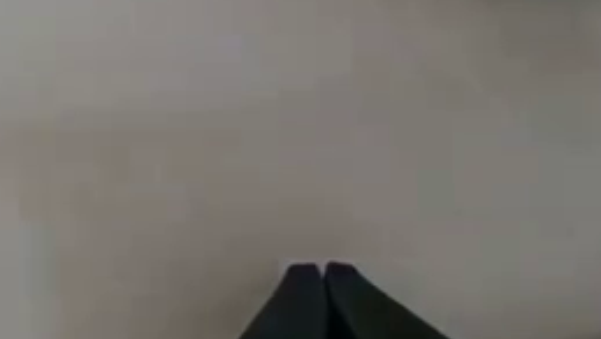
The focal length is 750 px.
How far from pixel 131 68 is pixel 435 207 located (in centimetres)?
4.9

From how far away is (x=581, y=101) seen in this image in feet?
0.390

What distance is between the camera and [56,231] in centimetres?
10.3

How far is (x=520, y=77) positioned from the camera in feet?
0.386

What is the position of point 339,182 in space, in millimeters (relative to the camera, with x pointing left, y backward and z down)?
(-6, -111, 2)

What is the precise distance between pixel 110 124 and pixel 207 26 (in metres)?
0.020

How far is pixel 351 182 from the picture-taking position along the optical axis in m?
0.112

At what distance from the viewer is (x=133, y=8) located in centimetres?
10.8

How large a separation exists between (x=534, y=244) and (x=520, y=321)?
1.2cm

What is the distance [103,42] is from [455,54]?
2.09 inches

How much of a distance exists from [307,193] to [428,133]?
0.068 feet

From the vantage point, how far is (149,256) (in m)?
0.105

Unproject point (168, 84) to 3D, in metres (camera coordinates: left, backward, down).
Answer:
(0.019, -0.107, -0.012)

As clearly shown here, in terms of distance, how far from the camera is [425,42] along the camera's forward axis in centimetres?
11.6

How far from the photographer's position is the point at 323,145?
0.111 metres

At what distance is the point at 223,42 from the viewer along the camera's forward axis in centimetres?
11.0

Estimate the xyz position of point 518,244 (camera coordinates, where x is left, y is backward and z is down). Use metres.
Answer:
(-0.032, -0.115, 0.011)
